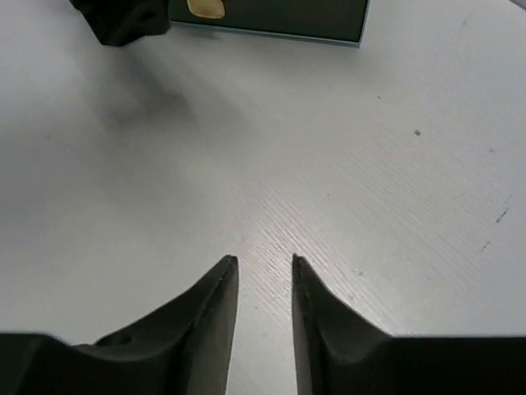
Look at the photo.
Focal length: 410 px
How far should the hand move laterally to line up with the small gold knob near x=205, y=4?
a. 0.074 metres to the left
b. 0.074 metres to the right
a
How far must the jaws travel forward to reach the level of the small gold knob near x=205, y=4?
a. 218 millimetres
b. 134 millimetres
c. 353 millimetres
c
